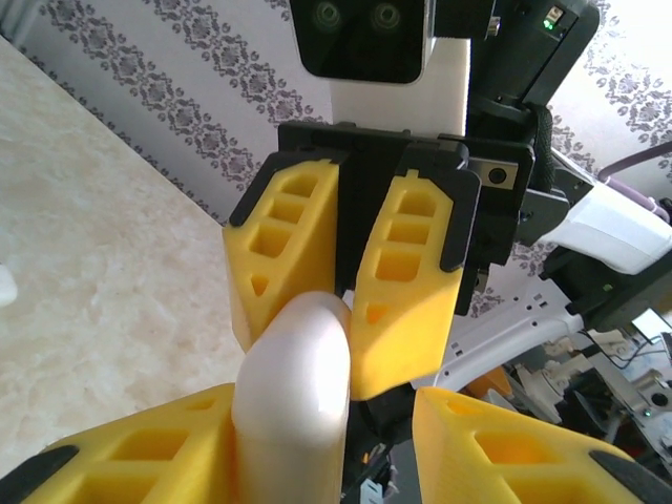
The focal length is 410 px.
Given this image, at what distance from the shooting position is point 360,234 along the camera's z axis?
15.7 cm

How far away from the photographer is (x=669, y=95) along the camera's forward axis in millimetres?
618

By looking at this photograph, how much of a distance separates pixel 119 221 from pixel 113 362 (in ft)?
0.69

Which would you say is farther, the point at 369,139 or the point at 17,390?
the point at 17,390

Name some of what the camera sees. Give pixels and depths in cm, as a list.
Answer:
- case (295, 390): 7.2 cm

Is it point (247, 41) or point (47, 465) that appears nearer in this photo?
point (47, 465)

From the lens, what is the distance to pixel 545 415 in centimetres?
127.3

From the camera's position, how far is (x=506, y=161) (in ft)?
0.48

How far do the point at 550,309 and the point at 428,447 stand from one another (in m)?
0.41

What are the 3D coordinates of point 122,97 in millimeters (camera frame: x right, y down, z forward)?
(-358, -274, 709)

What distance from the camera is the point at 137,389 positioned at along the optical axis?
1.311 feet

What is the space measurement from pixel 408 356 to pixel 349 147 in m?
0.08

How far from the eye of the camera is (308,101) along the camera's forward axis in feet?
2.24

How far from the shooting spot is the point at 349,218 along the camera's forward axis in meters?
0.15

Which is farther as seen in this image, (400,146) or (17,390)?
(17,390)

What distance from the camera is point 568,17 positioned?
179 mm

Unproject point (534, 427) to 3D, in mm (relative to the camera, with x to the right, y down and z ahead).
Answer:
(36, 30, 71)

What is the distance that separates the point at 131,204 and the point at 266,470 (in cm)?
57.9
